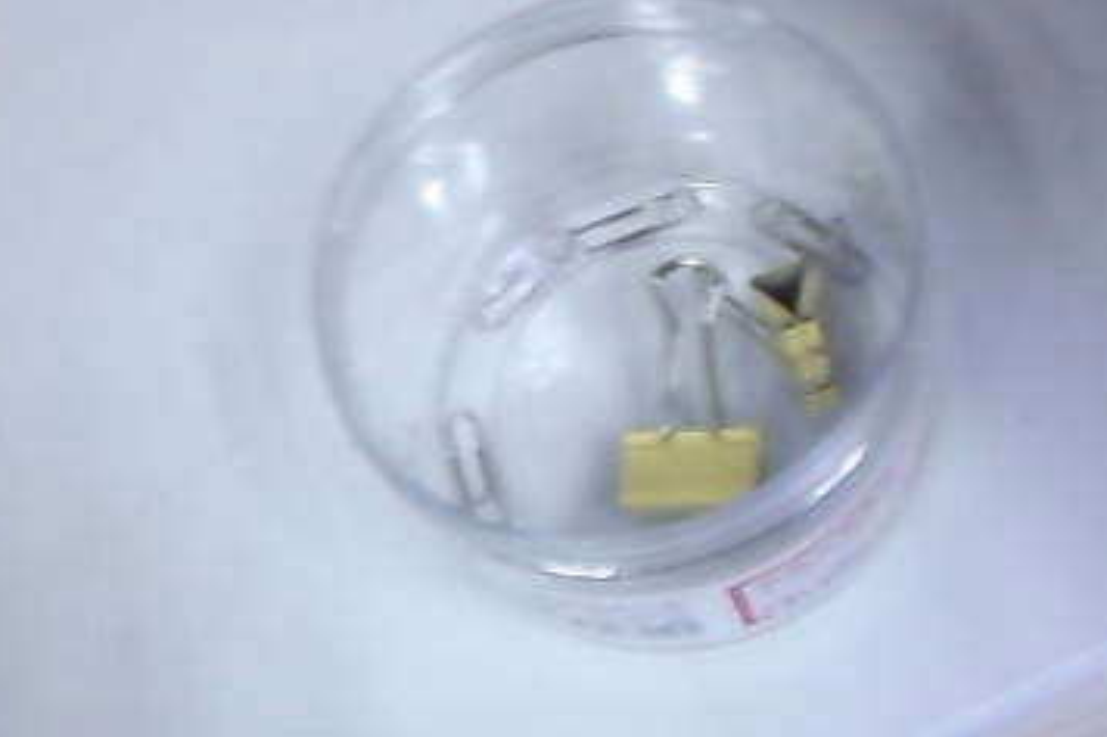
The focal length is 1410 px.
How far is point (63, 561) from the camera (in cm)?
29.5
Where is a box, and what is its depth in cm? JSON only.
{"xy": [620, 321], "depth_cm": 28.6}
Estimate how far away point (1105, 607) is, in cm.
24.6
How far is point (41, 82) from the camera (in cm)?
34.8
